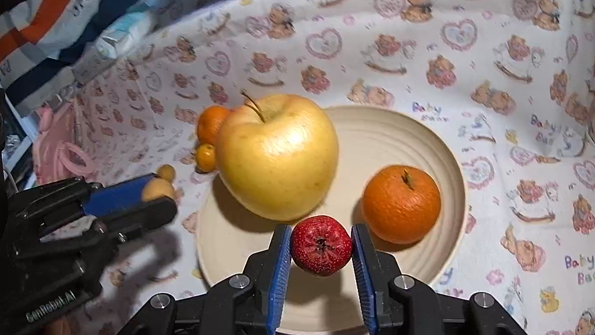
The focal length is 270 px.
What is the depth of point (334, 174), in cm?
17.9
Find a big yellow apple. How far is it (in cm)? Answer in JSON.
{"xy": [278, 142], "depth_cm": 15.3}
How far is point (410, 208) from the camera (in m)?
0.138
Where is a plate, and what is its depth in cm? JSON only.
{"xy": [375, 138], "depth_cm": 22.7}
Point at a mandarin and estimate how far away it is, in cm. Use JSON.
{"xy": [402, 203], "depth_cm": 14.0}
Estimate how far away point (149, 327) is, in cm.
5.3
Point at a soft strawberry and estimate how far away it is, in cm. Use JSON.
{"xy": [320, 244], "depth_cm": 10.9}
